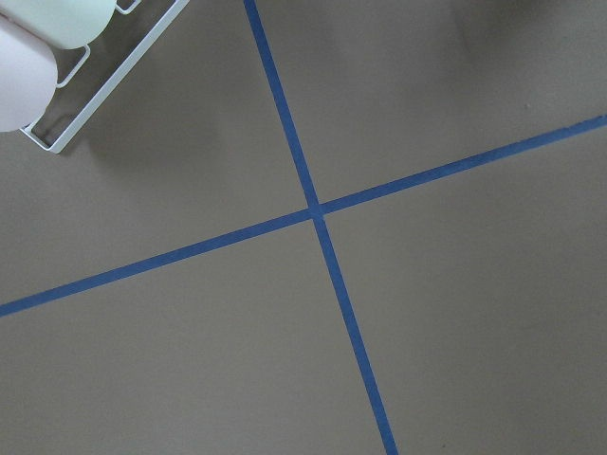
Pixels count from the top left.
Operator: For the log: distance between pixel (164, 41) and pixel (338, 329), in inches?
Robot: 11.8in
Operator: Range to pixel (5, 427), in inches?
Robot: 15.4in
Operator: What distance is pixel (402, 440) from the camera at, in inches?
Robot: 15.2in
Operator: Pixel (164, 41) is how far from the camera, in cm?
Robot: 39.4cm
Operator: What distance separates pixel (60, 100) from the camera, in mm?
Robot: 393mm
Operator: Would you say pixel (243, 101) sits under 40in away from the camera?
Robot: yep
